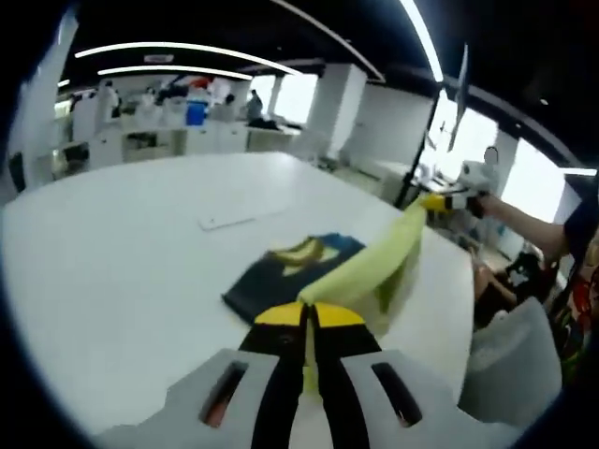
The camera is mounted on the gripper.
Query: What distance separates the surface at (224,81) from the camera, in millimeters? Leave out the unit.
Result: 4775
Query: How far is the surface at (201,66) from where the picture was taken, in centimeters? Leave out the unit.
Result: 404.4
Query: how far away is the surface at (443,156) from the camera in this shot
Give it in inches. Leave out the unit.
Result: 65.0
